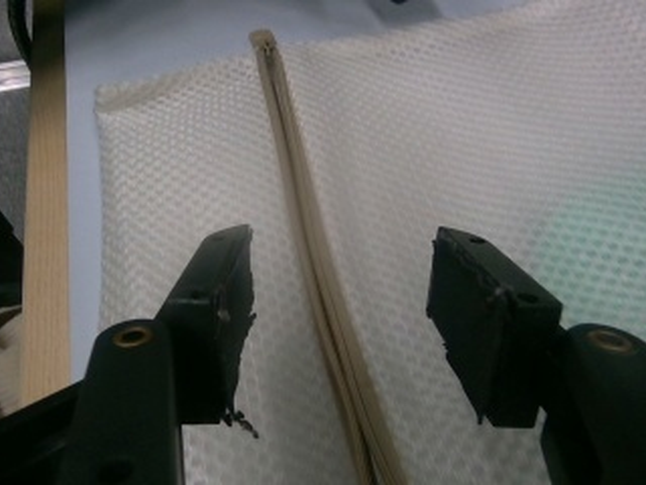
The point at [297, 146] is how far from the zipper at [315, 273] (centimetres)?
5.3 centimetres
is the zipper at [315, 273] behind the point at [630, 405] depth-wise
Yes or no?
yes
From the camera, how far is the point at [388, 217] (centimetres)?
16.0 centimetres
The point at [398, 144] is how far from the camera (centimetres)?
17.4 centimetres
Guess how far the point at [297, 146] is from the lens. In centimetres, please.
17.0 centimetres
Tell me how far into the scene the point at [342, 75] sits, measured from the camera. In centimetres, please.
18.9 centimetres
